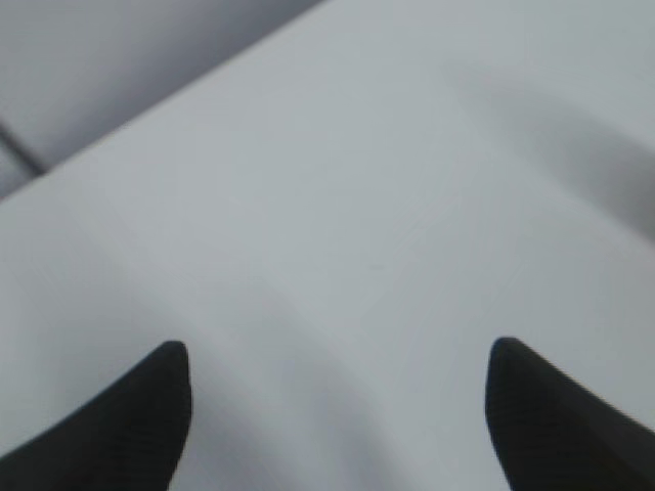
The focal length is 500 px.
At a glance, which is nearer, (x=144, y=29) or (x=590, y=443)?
(x=590, y=443)

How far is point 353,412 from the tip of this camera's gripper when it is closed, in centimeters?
9.9

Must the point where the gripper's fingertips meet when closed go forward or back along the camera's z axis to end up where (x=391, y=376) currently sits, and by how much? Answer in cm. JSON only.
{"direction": "forward", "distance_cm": 9.7}

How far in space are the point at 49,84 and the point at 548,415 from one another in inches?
12.48

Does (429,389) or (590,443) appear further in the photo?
(429,389)

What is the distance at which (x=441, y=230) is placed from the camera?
256 mm

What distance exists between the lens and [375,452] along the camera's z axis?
0.660 feet

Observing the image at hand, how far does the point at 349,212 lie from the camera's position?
0.864 ft

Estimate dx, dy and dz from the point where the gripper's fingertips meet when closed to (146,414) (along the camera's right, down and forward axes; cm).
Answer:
(-3.6, -0.1, -2.5)

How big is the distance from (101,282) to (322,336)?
11.0cm

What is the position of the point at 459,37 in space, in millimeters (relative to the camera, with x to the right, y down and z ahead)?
(88, -128, 338)

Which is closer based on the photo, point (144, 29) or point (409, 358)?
point (409, 358)

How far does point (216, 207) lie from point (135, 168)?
5.6 centimetres

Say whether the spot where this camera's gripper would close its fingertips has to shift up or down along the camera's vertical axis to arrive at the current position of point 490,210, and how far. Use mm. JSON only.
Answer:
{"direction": "up", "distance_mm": 45}

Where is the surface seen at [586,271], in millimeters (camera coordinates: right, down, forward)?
(124, 20, 242)

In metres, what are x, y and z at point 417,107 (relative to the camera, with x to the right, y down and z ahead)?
(0.054, -0.073, 0.303)

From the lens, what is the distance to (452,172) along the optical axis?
27.6cm

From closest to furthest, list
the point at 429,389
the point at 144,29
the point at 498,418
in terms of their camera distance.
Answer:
the point at 498,418
the point at 429,389
the point at 144,29

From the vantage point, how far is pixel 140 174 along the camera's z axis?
280 millimetres

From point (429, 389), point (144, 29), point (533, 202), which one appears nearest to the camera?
point (429, 389)

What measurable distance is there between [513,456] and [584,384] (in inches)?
5.13

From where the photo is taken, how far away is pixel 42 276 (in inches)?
9.73

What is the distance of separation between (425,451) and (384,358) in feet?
0.13

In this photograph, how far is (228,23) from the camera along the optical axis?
38.6cm

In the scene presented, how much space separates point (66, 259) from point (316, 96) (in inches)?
6.57

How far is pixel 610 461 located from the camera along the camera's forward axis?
7.1 cm

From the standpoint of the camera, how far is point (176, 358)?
10.9cm
